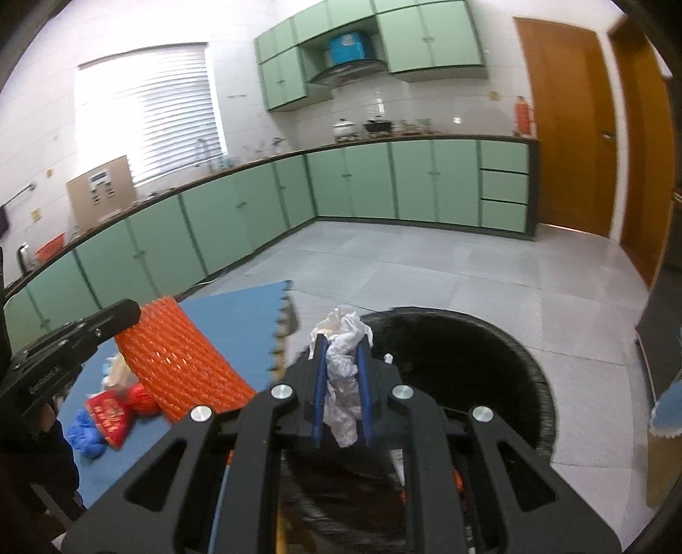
In terms of distance to the camera, between pixel column 331, row 195 and the grey tiled floor at column 426, row 264 the larger belongs to pixel column 331, row 195.
In this image, the depth of the bin at column 511, row 366 is roughly 26 centimeters.
Pixel column 559, row 363 lies at roughly 70 centimeters from the camera.
Measured from the camera, pixel column 281, row 119 is 257 centimeters away.
Out of pixel column 321, row 138 and pixel column 551, row 399, closest to the camera is pixel column 551, row 399.
The range from the camera to pixel column 362, row 287 is 143 centimeters.
